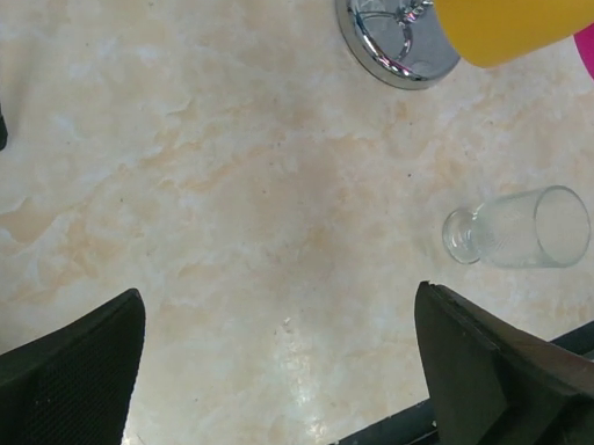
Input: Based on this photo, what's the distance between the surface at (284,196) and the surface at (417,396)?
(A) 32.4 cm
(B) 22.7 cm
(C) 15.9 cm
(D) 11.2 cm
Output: (B)
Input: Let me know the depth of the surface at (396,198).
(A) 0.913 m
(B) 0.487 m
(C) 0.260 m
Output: (B)
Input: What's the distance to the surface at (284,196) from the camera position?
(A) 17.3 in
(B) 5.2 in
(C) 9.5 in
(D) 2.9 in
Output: (A)
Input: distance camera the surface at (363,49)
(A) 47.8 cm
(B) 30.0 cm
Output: (A)
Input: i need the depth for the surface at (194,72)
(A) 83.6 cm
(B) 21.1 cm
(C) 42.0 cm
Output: (C)
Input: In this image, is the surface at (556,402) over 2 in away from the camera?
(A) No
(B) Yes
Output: (B)
